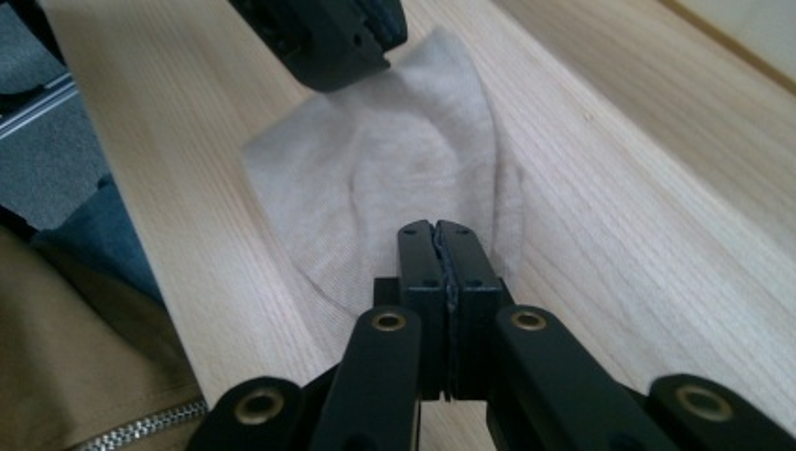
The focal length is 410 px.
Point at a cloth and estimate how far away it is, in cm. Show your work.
Location: (385, 155)
Edges: (281, 241), (497, 141)
Size in the image = sqrt((497 - 281)^2 + (241 - 141)^2) = 238 px
True size ≈ 8.4 cm
Distance = focal length * true size / size in the image = 410 * 8.4 / 238 = 14.5 cm
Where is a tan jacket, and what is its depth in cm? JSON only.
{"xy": [94, 371], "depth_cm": 17.0}
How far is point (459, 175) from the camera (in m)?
0.136
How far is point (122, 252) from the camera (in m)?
0.244
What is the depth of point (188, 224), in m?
0.155
